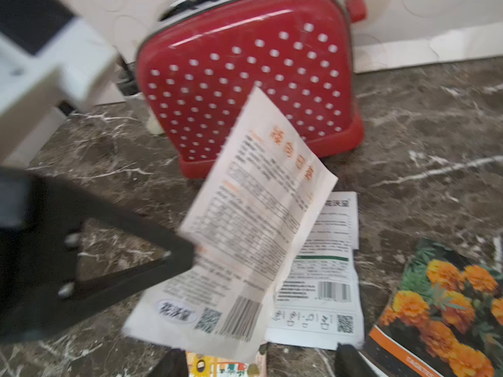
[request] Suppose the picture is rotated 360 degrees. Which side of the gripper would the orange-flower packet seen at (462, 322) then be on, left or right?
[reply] right
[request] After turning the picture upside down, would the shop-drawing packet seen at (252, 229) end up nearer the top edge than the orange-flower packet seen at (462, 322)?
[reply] no
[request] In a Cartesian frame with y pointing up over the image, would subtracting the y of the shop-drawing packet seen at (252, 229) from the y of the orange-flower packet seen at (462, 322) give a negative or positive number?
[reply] negative
